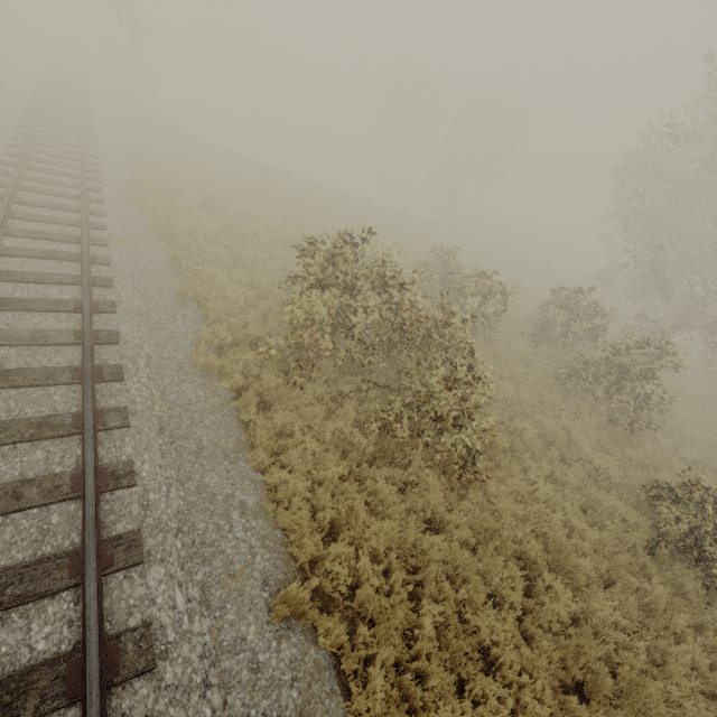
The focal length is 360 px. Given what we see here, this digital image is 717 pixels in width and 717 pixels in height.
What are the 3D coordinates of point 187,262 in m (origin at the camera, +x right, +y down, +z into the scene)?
(-5.16, -2.89, 10.83)

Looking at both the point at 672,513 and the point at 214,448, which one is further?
the point at 672,513

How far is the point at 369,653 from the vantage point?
4508 mm

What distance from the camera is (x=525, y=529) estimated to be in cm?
691

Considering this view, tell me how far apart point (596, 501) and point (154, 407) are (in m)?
9.39

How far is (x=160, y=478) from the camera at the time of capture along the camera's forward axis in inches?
195

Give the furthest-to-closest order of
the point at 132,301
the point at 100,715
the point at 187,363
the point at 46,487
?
the point at 132,301 > the point at 187,363 > the point at 46,487 > the point at 100,715

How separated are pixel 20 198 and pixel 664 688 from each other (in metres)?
17.0

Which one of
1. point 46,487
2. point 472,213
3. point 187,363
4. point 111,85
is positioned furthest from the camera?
point 472,213

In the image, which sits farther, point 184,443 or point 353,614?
point 184,443

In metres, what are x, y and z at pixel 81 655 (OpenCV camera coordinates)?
(-2.55, 2.74, 3.30)

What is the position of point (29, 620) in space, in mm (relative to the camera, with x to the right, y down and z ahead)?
(-3135, 2494, 3418)

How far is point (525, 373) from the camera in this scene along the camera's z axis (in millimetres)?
12594

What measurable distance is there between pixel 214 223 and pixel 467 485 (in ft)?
38.9

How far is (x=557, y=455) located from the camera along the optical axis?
9016 millimetres

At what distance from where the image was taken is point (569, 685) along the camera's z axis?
206 inches

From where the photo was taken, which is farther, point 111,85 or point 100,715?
point 111,85

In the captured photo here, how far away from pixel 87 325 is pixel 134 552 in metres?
4.32
